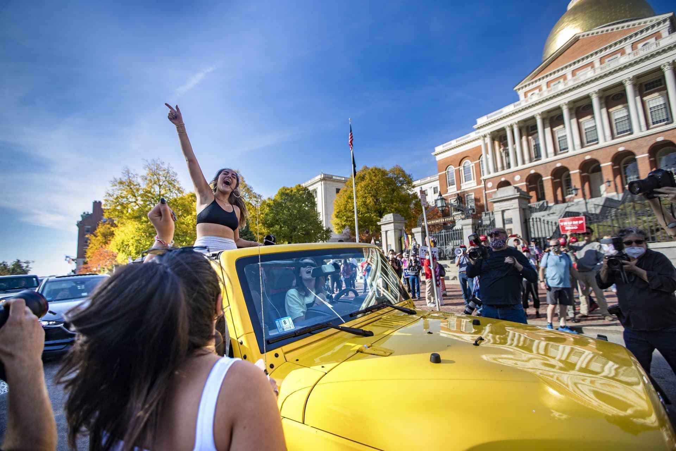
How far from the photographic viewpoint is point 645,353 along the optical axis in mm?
3119

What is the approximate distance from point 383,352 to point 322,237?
3412 centimetres

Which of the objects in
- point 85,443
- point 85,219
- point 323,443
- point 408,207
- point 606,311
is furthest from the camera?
point 85,219

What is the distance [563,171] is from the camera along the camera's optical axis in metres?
33.2

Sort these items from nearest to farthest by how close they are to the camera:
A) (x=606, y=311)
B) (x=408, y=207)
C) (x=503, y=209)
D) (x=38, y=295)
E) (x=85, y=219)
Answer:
(x=38, y=295), (x=606, y=311), (x=503, y=209), (x=408, y=207), (x=85, y=219)

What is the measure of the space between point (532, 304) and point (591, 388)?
31.0ft

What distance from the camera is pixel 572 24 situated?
3431 cm

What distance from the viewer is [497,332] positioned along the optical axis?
210 centimetres

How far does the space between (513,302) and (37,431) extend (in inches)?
178

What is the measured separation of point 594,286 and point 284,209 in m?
28.4

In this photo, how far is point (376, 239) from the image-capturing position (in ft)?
118

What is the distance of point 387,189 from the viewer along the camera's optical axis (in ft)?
114

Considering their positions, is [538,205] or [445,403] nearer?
[445,403]

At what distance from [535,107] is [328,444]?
41.3 meters

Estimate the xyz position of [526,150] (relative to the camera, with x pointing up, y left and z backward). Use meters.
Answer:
(8.55, -21.60, -35.78)

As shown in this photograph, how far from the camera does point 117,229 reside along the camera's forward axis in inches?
1078

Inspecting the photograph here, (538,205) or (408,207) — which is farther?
(408,207)

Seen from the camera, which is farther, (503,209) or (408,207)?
(408,207)

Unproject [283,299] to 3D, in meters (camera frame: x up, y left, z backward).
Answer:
(-0.52, 0.39, -2.20)

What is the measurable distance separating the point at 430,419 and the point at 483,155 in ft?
137

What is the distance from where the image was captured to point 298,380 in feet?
5.32

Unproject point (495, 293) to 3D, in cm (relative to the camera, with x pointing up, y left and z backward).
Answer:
(-91, -213, -420)

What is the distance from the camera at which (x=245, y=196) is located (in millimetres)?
25234
